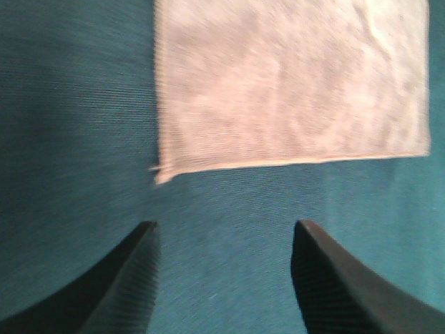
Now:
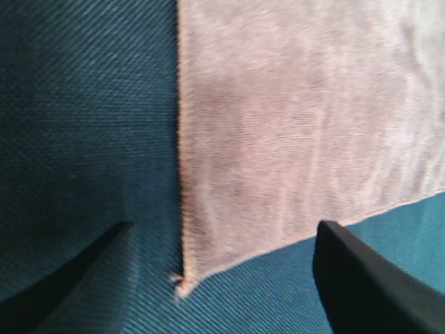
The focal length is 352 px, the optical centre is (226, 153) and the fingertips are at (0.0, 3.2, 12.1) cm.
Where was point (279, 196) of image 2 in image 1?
[243, 125]
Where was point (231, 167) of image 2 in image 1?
[200, 94]
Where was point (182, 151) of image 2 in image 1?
[158, 75]
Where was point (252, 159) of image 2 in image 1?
[217, 92]
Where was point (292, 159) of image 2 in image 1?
[253, 98]
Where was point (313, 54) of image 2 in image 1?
[268, 18]
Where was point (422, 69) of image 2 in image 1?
[378, 43]
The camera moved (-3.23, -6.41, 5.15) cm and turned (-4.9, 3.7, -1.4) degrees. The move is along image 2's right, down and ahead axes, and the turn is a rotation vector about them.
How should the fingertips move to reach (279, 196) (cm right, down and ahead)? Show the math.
Same point in image 1: (243, 125)
Lens distortion: small
With the camera's turn undone = (243, 125) rotated by (4.9, -3.7, 1.4) degrees = (221, 95)
Shift in y = 95 - 196 = -101 px
Pixels from centre = 95 - 153 = -58 px
Depth = (focal length × move down - pixels from centre × move ahead) / shift = (352 × (-6.41) - (-58) × 5.15) / (-101) = (-2256.32 - (-298.7)) / (-101) = -1957.62 / (-101) = 19.4 cm
Right of the camera = (x - centre x) × depth / focal length = (279 - 226) × 19.4 / 352 = 2.9 cm
Down from the camera = (y - centre y) × depth / focal length = (196 - 153) × 19.4 / 352 = 2.4 cm
From the fingertips = (right, down, depth) - fingertips = (2.9, 2.4, 19.4) - (0.0, 3.2, 12.1) = (2.9, -0.8, 7.3) cm
If I closed now, would that point be between the fingertips? no
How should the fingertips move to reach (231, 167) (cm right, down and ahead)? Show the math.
Same point in image 1: (200, 94)
Lens distortion: small
With the camera's turn undone = (200, 94) rotated by (4.9, -3.7, 1.4) degrees = (178, 61)
Shift in y = 61 - 167 = -106 px
Pixels from centre = 61 - 153 = -92 px
Depth = (focal length × move down - pixels from centre × move ahead) / shift = (352 × (-6.41) - (-92) × 5.15) / (-106) = (-2256.32 - (-473.8)) / (-106) = -1782.52 / (-106) = 16.8 cm
Right of the camera = (x - centre x) × depth / focal length = (231 - 226) × 16.8 / 352 = 0.2 cm
Down from the camera = (y - centre y) × depth / focal length = (167 - 153) × 16.8 / 352 = 0.7 cm
From the fingertips = (right, down, depth) - fingertips = (0.2, 0.7, 16.8) - (0.0, 3.2, 12.1) = (0.2, -2.5, 4.7) cm
If I closed now, would that point be between the fingertips? no
